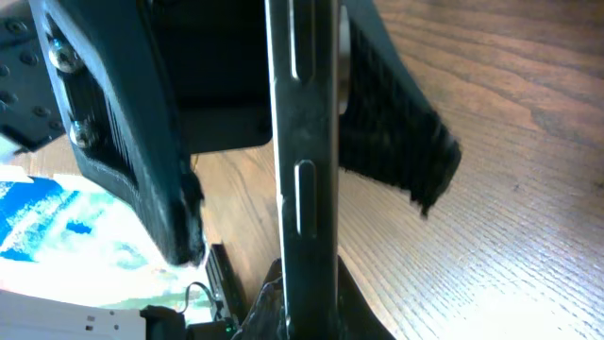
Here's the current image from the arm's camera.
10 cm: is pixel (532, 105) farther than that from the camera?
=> Yes.
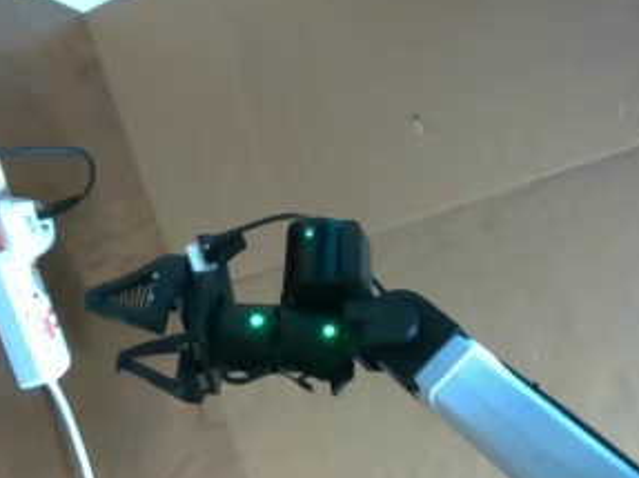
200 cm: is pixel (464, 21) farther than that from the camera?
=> No.
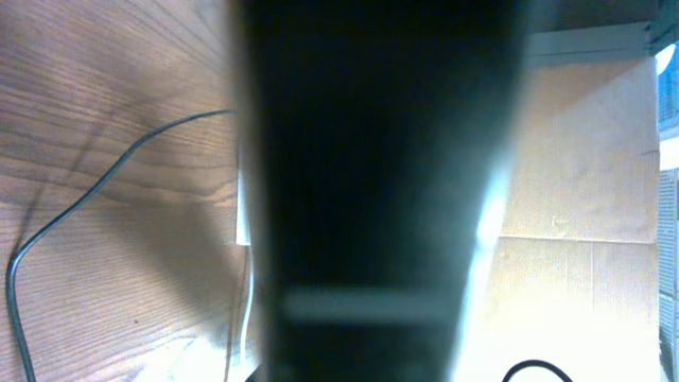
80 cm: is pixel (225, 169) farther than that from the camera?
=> No.
